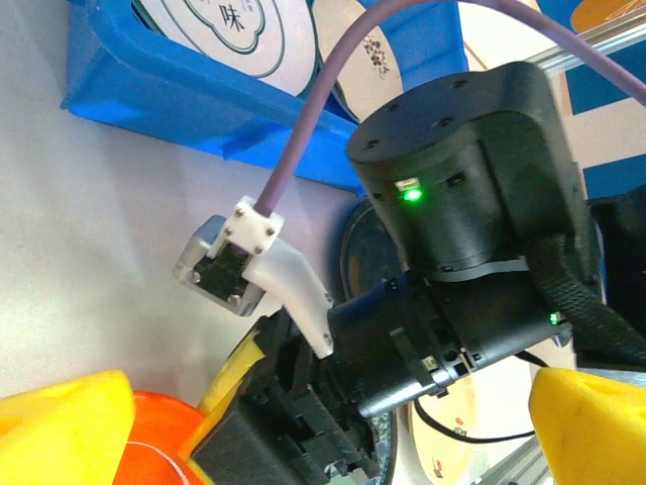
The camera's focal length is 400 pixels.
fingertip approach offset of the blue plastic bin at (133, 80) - 12.2 cm
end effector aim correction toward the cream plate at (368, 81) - 4.6 cm right; 4.2 cm up
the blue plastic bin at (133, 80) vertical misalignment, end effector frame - 6.1 cm up
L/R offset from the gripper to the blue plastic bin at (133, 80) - 8.8 cm left
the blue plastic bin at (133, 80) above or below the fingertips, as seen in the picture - above
